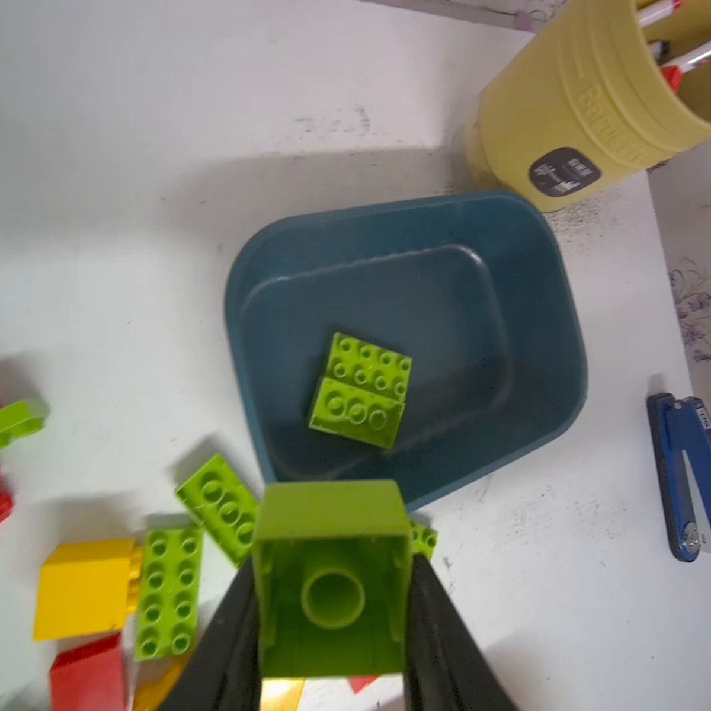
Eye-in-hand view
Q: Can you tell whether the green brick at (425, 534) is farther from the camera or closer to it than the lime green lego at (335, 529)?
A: Farther
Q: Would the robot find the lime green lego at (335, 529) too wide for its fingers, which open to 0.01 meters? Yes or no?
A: Yes
